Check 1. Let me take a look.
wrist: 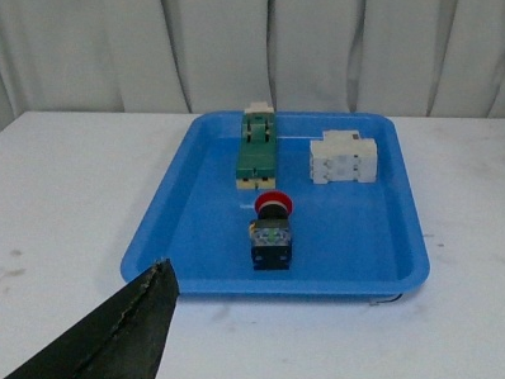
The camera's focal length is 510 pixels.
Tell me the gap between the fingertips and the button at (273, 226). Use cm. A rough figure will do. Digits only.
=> 36
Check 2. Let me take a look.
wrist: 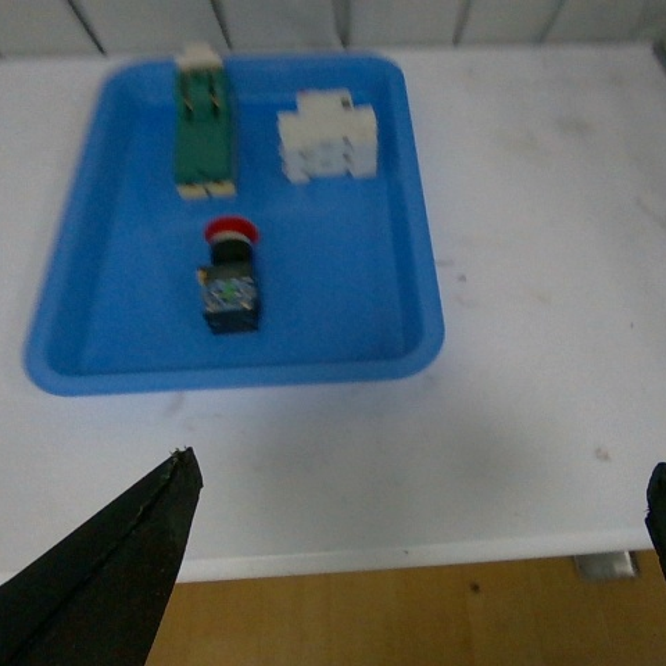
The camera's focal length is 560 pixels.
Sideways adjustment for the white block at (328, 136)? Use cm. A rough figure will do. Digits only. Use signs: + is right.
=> -3
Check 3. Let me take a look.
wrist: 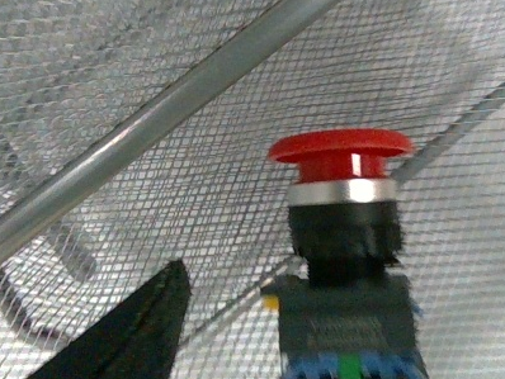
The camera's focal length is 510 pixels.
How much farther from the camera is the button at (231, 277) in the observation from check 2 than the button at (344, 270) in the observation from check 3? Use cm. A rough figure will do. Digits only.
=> 25
